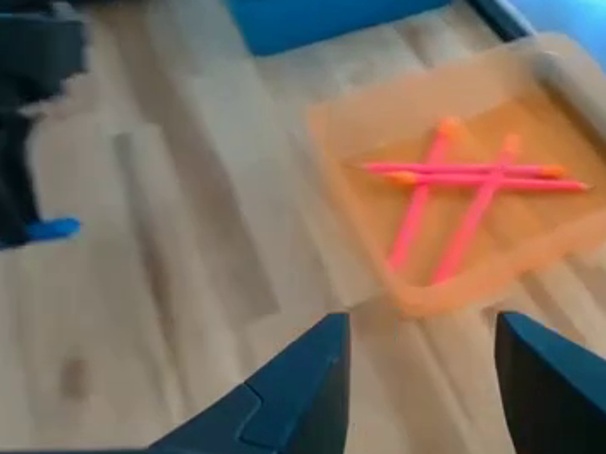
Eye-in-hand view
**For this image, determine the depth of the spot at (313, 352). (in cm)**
9 cm

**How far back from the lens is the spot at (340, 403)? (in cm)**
9 cm

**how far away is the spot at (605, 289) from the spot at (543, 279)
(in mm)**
49 mm

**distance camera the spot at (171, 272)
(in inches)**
18 in

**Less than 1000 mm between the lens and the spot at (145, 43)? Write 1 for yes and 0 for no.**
1

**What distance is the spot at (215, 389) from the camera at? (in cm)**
40 cm

